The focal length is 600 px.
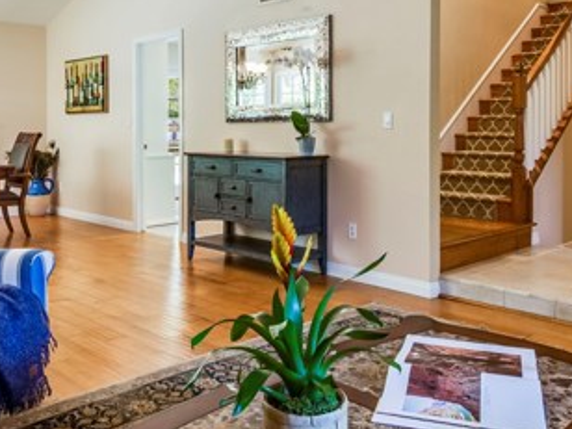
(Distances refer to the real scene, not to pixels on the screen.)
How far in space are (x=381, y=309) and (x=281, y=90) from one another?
202 cm

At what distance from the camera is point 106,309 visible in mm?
3772

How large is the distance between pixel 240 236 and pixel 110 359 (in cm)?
246

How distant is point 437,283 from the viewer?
4.10 meters

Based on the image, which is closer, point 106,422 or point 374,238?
point 106,422

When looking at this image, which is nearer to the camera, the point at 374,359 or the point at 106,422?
the point at 374,359

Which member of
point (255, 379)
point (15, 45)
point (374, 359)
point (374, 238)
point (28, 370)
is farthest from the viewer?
point (15, 45)

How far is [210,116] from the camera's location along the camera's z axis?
18.1 feet

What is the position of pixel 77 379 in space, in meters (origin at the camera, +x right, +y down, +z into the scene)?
(-0.92, 0.72, 2.73)

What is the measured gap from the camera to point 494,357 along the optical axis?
1628 mm

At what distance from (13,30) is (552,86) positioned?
628 cm

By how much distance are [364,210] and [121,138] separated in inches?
135

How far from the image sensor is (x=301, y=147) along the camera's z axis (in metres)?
4.48

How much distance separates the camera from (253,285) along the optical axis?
14.3 feet

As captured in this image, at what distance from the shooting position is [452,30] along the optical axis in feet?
18.3

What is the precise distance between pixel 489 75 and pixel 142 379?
473 cm

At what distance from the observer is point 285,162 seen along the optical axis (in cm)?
424

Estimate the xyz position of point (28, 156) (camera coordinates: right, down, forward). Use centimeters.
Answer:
(-274, -62, 630)

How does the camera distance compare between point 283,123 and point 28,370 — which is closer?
point 28,370

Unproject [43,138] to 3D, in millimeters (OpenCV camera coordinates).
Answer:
(-3228, -1024, 7868)

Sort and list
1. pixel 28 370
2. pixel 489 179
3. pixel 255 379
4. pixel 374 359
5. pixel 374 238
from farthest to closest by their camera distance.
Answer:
pixel 489 179, pixel 374 238, pixel 28 370, pixel 374 359, pixel 255 379

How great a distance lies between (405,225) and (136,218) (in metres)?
3.46

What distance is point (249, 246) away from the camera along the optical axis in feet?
16.1
